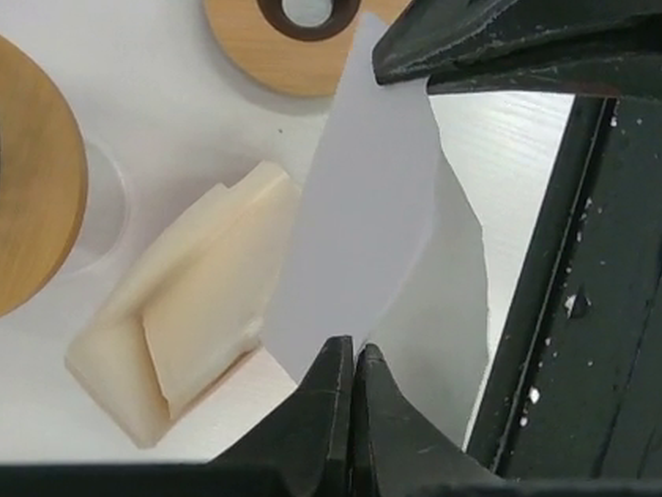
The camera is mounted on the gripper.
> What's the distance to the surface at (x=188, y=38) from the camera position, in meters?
0.38
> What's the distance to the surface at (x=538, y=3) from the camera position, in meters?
0.11
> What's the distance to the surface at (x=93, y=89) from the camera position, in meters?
0.37
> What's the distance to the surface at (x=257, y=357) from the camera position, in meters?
0.38
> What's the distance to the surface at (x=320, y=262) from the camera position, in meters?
0.18
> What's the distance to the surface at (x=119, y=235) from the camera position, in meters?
0.37
